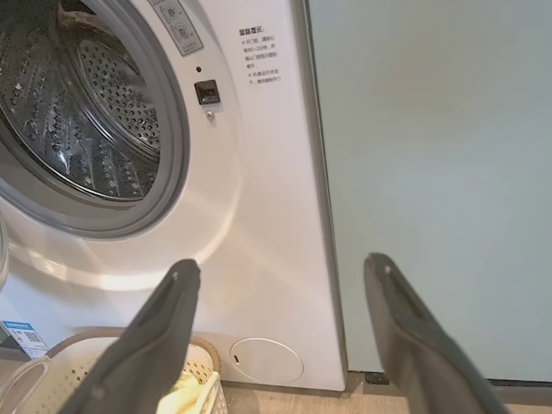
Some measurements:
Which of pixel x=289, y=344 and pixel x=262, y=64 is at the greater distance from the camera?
Pixel x=289, y=344
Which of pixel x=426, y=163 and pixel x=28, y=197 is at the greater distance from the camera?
Pixel x=28, y=197
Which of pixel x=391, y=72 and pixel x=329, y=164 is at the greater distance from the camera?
Pixel x=329, y=164
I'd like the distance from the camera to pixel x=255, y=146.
388 mm
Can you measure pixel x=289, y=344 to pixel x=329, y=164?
282 mm
